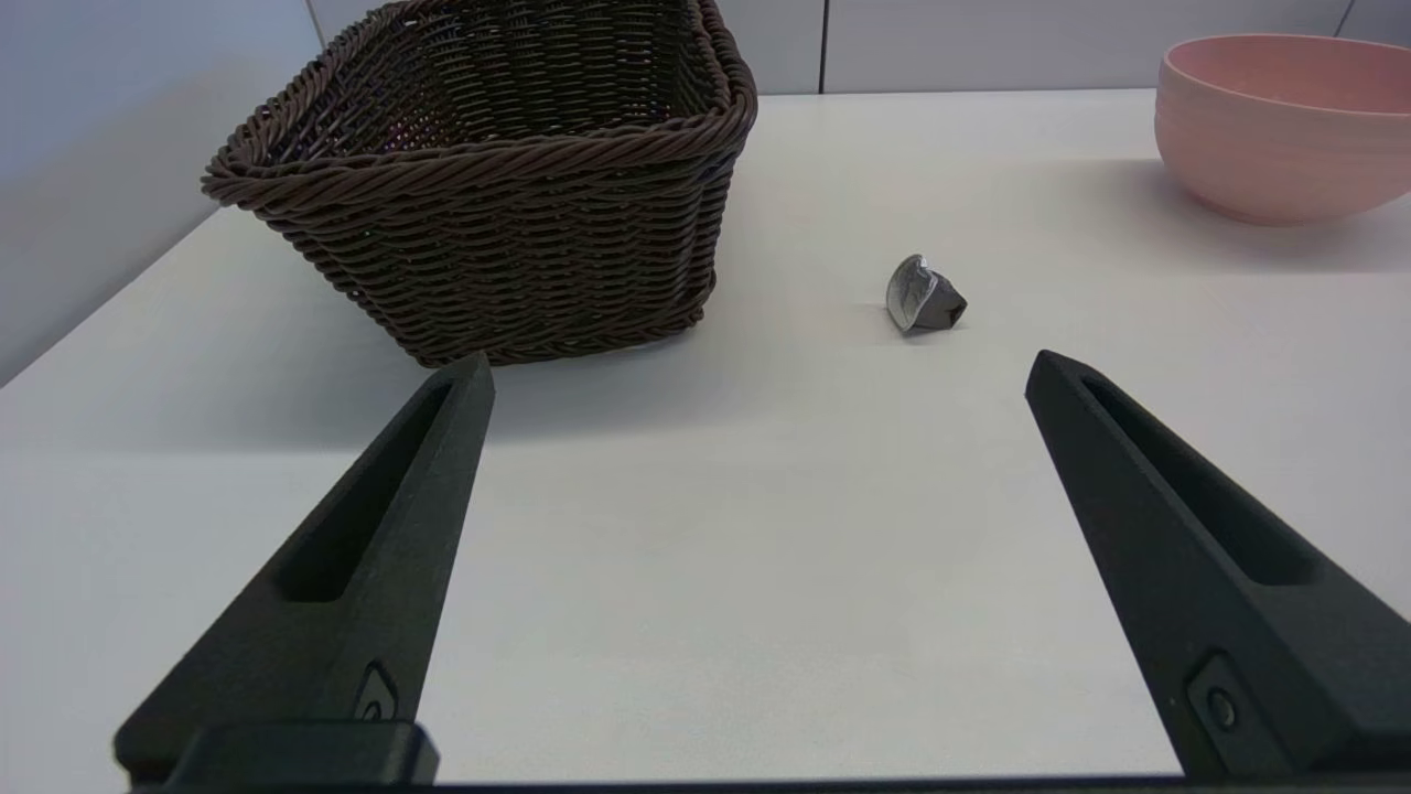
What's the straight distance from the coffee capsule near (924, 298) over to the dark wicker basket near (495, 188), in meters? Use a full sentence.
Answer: Measured in 3D, the distance from the coffee capsule near (924, 298) to the dark wicker basket near (495, 188) is 0.183 m.
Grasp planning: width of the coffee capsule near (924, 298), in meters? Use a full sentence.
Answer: The coffee capsule near (924, 298) measures 0.035 m across.
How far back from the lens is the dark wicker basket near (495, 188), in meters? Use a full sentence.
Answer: Measured from the camera, the dark wicker basket near (495, 188) is 0.237 m away.
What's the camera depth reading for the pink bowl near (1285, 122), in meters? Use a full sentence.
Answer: From the viewpoint of this photo, the pink bowl near (1285, 122) is 0.337 m away.
